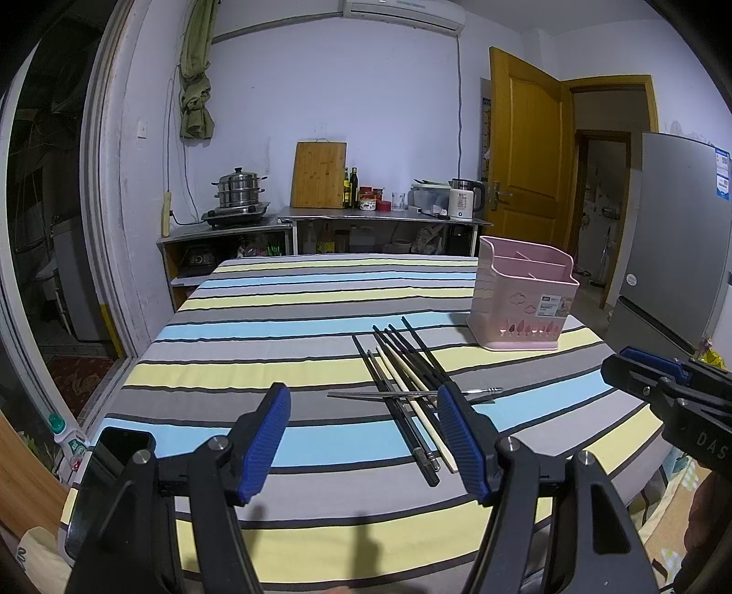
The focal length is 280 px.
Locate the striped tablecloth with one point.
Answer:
(275, 338)

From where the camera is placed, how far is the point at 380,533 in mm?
154

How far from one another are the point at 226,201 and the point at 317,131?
2.334 ft

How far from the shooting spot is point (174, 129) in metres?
1.07

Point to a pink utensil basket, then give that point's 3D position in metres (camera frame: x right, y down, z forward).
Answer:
[524,299], at (0.211, -0.017, 0.324)

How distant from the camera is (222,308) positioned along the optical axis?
0.45 m

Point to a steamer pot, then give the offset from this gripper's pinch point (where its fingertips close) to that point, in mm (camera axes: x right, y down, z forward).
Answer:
[239,190], offset (-630, -667, 1130)

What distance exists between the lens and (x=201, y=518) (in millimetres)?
43

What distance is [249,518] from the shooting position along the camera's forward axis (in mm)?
155

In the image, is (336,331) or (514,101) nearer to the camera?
(336,331)

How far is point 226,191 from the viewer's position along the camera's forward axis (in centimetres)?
125.2

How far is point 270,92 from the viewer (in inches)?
50.45

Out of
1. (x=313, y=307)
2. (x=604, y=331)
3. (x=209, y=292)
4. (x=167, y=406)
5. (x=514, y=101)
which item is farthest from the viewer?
(x=604, y=331)

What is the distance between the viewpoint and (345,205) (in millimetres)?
1650

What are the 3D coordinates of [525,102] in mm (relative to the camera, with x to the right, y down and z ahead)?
(1035, -1331, 1172)

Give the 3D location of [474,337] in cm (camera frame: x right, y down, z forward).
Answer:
(16.3, 3.6, 38.7)

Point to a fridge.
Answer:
[677, 229]

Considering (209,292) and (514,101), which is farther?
(514,101)

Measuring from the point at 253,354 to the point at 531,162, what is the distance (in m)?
1.90

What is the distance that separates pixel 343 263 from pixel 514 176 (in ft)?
4.67

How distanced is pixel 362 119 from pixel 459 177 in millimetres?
760
